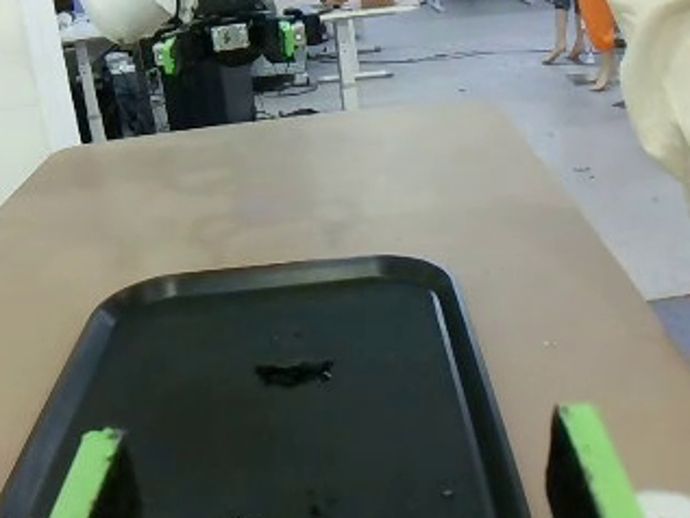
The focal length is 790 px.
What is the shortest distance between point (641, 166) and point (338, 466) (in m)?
3.13

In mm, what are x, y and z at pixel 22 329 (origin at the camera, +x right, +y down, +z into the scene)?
(-239, 56, 559)

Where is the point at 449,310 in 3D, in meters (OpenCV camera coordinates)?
(0.067, 0.033, 0.505)

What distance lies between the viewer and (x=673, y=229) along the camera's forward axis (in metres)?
2.67

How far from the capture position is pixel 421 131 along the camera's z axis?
0.86 m

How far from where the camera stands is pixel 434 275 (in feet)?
1.77

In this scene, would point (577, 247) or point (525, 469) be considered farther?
point (577, 247)

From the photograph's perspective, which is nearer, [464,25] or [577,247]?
[577,247]

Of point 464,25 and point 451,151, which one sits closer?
point 451,151

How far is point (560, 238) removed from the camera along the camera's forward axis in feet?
1.93

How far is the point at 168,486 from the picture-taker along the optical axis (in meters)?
0.39

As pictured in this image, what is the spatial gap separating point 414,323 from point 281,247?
0.17m

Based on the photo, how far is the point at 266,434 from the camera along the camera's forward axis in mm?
422

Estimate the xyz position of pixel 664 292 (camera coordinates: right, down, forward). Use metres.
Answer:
(0.979, 0.115, 2.303)

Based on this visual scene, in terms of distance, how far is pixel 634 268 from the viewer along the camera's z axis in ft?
8.05

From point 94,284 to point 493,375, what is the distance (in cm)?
33.7

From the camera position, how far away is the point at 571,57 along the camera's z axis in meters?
4.92

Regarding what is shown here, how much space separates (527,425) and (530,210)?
27.5cm

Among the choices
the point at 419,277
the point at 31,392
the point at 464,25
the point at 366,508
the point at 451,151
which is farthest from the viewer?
the point at 464,25

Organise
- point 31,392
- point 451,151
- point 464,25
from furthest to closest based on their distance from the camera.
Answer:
point 464,25
point 451,151
point 31,392

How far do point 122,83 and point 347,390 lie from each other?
334.7 centimetres

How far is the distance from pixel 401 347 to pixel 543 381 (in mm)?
92

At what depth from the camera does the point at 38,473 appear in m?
0.39
